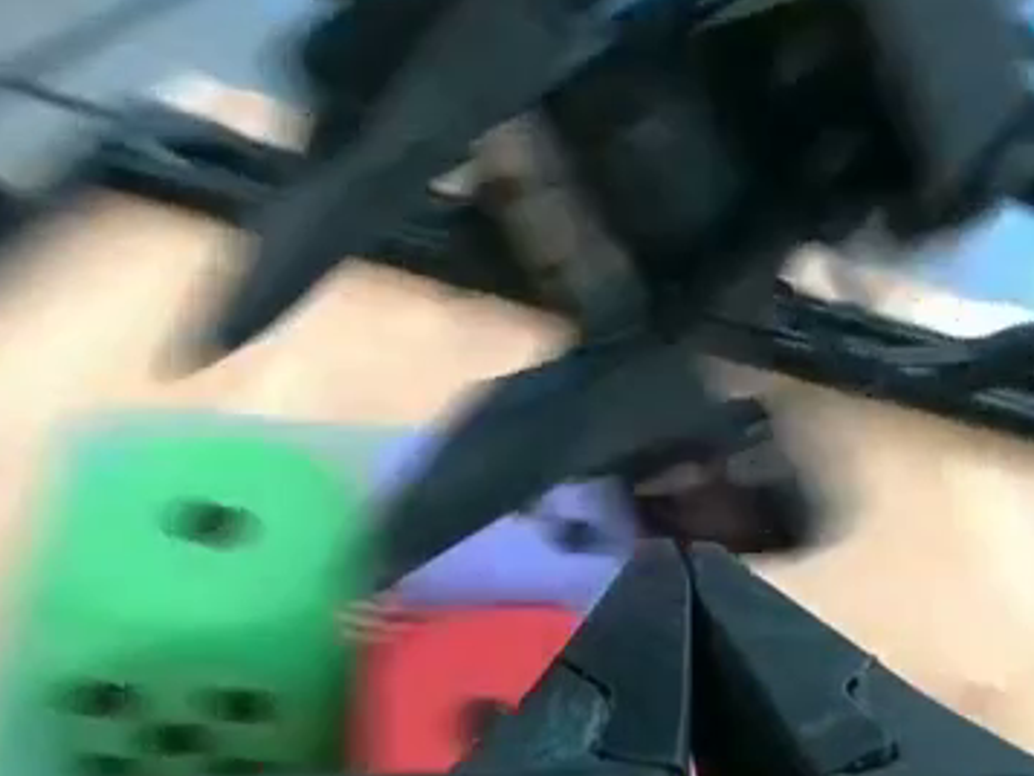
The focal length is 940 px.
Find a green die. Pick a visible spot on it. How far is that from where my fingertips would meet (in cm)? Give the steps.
Where the fingertips would meet: pixel (682, 577), depth ≈ 11.0 cm
Green die: pixel (198, 566), depth ≈ 23.8 cm
Forward = object depth - fingertip depth = 23.8 - 11.0 = 12.8 cm
Right of the fingertips ≈ -11.1 cm
Down from the fingertips ≈ 2.0 cm
Straight-line distance = sqrt(forward^2 + right^2 + down^2) = sqrt(12.8^2 + (-11.1)^2 + 2.0^2) = 17.1 cm
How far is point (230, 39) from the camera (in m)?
2.836
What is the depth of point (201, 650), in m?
0.227
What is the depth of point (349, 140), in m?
0.143
